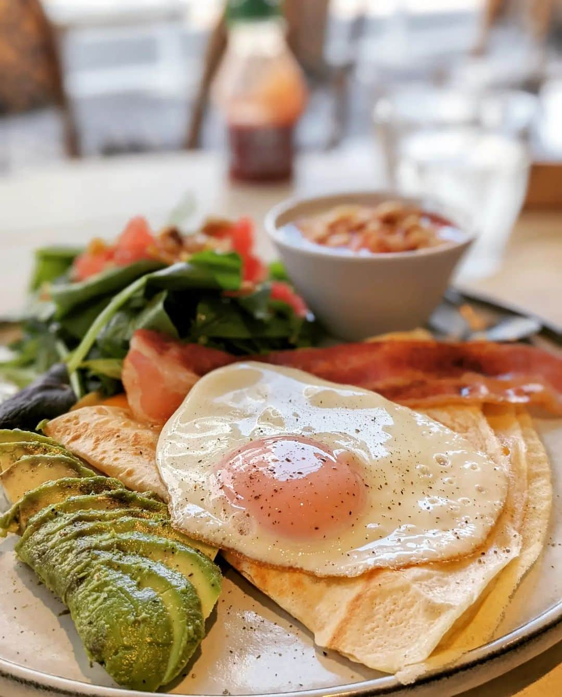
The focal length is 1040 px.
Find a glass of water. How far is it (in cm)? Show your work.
Pixel: (468, 183)
Edges: (430, 127), (506, 243)
Span in pixels = sqrt((506 - 430)^2 + (243 - 127)^2) = 139 px
Actual span: about 7.7 cm
Depth = focal length * actual span / span in pixels = 1040 * 7.7 / 139 = 57.6 cm
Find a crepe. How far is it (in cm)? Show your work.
Pixel: (384, 597)
Edges: (49, 434), (516, 580)
Span in pixels = sqrt((516 - 49)^2 + (580 - 434)^2) = 489 px
Actual span: about 14.2 cm
Depth = focal length * actual span / span in pixels = 1040 * 14.2 / 489 = 30.2 cm
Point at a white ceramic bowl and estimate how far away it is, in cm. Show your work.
Pixel: (365, 274)
Edges: (277, 249), (445, 287)
Span in pixels = sqrt((445 - 277)^2 + (287 - 249)^2) = 172 px
Actual span: about 7.3 cm
Depth = focal length * actual span / span in pixels = 1040 * 7.3 / 172 = 44.1 cm
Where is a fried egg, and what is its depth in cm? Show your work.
Pixel: (321, 473)
Edges: (159, 442), (499, 510)
Span in pixels = sqrt((499 - 159)^2 + (510 - 442)^2) = 347 px
Actual span: about 11.0 cm
Depth = focal length * actual span / span in pixels = 1040 * 11.0 / 347 = 33.0 cm
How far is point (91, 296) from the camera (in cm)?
44.0
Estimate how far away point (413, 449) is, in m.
0.344
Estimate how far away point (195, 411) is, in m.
0.362
